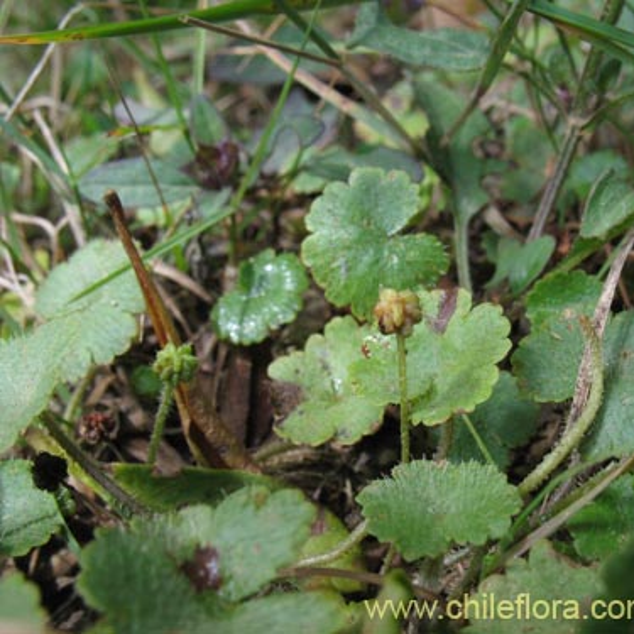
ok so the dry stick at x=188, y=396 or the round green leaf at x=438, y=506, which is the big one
The dry stick
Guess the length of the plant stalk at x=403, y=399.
~18mm
